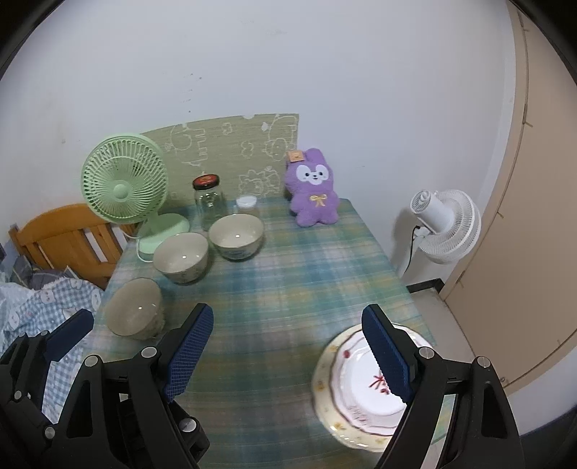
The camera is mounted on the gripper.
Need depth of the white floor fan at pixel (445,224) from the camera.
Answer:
61.6 centimeters
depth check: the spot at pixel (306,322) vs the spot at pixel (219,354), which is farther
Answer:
the spot at pixel (306,322)
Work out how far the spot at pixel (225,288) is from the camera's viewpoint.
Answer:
44.0 centimeters
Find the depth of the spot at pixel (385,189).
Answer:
74.1 centimeters
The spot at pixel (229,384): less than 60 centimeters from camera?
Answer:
yep
